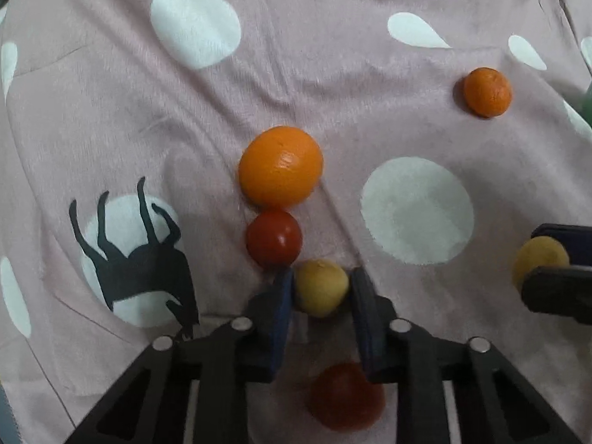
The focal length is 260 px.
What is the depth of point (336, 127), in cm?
17.1
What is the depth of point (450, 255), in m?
0.13
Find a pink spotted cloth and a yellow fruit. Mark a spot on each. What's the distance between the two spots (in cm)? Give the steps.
Pink spotted cloth: at (141, 52), depth ~ 10.8 cm
Yellow fruit: at (322, 284), depth ~ 10.2 cm
Difference in the image plane ~ 16.4 cm
Depth difference = 10.8 - 10.2 = 0.6 cm
Distance = sqrt(difference in the image plane**2 + depth difference**2) = sqrt(16.4**2 + 0.6**2) = 16.4 cm
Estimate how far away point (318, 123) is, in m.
0.17
